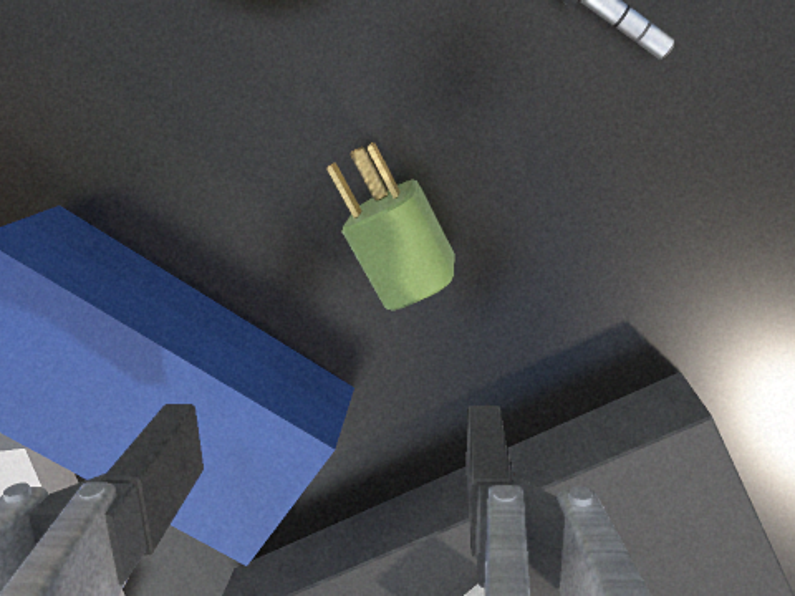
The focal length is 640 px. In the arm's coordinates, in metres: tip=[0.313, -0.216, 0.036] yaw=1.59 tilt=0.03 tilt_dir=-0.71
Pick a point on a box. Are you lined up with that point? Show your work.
Box: pixel (602, 449)
Going straight down, the gripper lands at: (364, 343)
Gap right in the picture ≈ 0.080 m
Gap up in the picture ≈ -0.027 m
Picture right, in the arm's axes = (cos(yaw), sin(yaw)) = (cos(1.59), sin(1.59)) = (-0.019, 1.000)
Picture up, in the arm's axes = (-sin(yaw), cos(yaw)) = (-1.000, -0.019)
Move = gap right × picture right + gap up × picture up = 0.080 × (-0.019, 1.000) + (-0.027) × (-1.000, -0.019) = (0.025, 0.081) m
Goal = tip + move = (0.313, -0.216) + (0.025, 0.081) = (0.338, -0.135) m
Length of the move = √(0.025² + 0.081²) = 0.085 m
Lined up (within 0.02 m)? 0.085 ≥ 0.02, so no
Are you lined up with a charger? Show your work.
Charger: pixel (395, 234)
Going straight down, the gripper lands at: (364, 343)
Gap right in the picture ≈ 0.015 m
Gap up in the picture ≈ 0.049 m
Picture right, in the arm's axes = (cos(yaw), sin(yaw)) = (cos(1.59), sin(1.59)) = (-0.019, 1.000)
Picture up, in the arm's axes = (-sin(yaw), cos(yaw)) = (-1.000, -0.019)
Move = gap right × picture right + gap up × picture up = 0.015 × (-0.019, 1.000) + 0.049 × (-1.000, -0.019) = (-0.049, 0.014) m
Goal = tip + move = (0.313, -0.216) + (-0.049, 0.014) = (0.264, -0.202) m
Length of the move = √((-0.049)² + 0.014²) = 0.051 m
Lined up (within 0.02 m)? 0.051 ≥ 0.02, so no
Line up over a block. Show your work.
Block: pixel (110, 360)
Going straight down, the gripper lands at: (364, 343)
Gap right in the picture ≈ -0.069 m
Gap up in the picture ≈ 0.011 m (measured in the arm's xy plane; from this camera angle, the point appears below the landing spot)
Picture right, in the arm's axes = (cos(yaw), sin(yaw)) = (cos(1.59), sin(1.59)) = (-0.019, 1.000)
Picture up, in the arm's axes = (-sin(yaw), cos(yaw)) = (-1.000, -0.019)
Move = gap right × picture right + gap up × picture up = -0.069 × (-0.019, 1.000) + 0.011 × (-1.000, -0.019) = (-0.010, -0.069) m
Goal = tip + move = (0.313, -0.216) + (-0.010, -0.069) = (0.303, -0.285) m
Length of the move = √((-0.010)² + (-0.069)²) = 0.070 m
Lined up to begin with (within 0.02 m)? 0.070 ≥ 0.02, so no
